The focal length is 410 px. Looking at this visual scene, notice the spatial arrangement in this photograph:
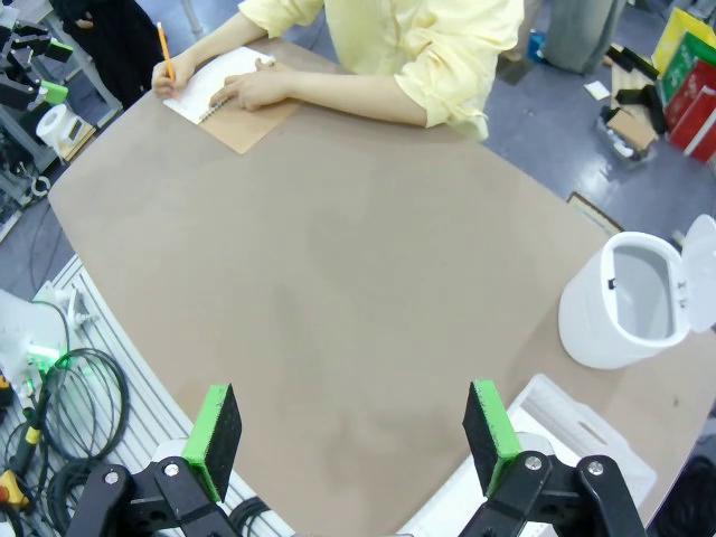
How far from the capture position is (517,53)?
1.815 meters

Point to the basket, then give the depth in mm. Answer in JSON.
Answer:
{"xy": [561, 418], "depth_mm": 427}

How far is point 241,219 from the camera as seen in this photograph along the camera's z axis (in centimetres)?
59.5

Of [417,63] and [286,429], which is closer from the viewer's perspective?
[286,429]

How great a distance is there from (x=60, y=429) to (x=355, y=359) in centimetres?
65.5

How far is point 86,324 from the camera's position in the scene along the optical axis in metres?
0.716

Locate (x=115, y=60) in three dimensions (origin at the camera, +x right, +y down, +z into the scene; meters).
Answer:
(-1.092, -0.983, 1.411)

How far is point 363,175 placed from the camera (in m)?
0.604

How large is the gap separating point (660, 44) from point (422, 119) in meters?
2.470

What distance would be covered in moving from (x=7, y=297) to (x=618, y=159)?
88.65 inches

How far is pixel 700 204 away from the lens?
58.18 inches

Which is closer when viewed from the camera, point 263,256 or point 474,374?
point 474,374

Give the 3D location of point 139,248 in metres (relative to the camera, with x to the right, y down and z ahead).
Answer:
(-0.357, -0.049, 0.596)

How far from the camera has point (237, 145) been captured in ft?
2.135

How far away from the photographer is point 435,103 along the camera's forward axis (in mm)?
571

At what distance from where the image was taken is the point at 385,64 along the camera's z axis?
721 millimetres

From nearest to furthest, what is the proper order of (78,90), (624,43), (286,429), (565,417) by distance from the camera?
(565,417)
(286,429)
(624,43)
(78,90)

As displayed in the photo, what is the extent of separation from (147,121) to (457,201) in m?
0.626
